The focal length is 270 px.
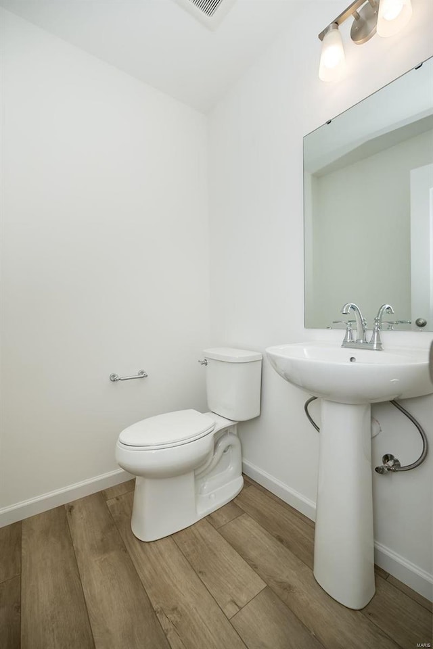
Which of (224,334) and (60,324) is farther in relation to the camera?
(224,334)

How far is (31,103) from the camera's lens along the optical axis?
4.36 feet

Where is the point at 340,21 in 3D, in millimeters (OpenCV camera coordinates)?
(484, -1183, 1065)

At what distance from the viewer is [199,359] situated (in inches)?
76.5

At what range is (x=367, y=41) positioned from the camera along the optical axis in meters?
1.05

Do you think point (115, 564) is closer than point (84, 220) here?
Yes

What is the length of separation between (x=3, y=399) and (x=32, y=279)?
59cm

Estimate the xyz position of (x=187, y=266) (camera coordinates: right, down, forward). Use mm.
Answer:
(-201, -396, 1870)

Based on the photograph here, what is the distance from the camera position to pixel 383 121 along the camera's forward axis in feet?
3.36

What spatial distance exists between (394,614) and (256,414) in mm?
853

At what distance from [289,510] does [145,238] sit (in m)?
1.70

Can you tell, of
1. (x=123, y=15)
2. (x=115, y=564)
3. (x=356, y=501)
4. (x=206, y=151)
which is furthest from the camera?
(x=206, y=151)

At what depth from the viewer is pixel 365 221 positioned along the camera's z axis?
3.67 feet

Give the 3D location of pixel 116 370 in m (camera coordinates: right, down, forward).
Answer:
(-0.59, 0.27, 1.60)

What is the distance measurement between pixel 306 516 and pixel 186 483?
605 mm

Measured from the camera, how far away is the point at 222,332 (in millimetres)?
1850

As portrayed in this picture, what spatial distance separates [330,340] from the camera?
3.95 ft

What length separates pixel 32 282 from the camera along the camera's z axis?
1.34 metres

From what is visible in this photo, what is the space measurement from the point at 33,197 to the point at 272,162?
1222 millimetres

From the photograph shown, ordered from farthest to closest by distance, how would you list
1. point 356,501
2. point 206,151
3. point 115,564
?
point 206,151 → point 115,564 → point 356,501

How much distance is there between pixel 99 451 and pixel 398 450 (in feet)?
4.79

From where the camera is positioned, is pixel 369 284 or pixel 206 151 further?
pixel 206 151

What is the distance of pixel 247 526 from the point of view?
4.16ft
